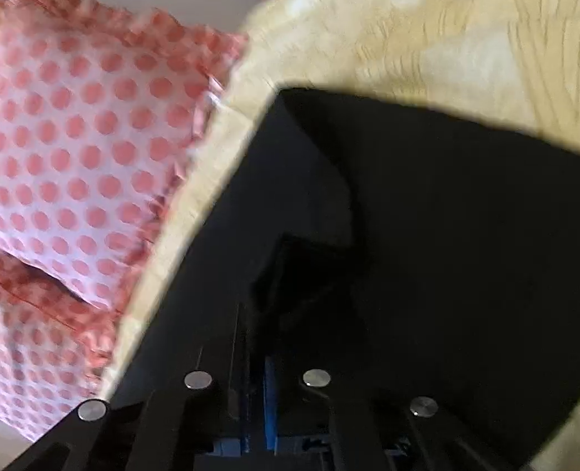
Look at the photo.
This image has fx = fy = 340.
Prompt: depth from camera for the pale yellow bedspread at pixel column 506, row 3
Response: 8.5 centimetres

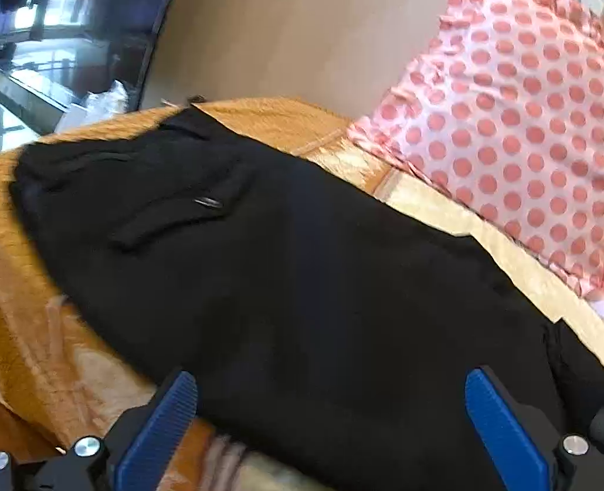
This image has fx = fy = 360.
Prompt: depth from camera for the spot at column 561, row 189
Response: 42.7 centimetres

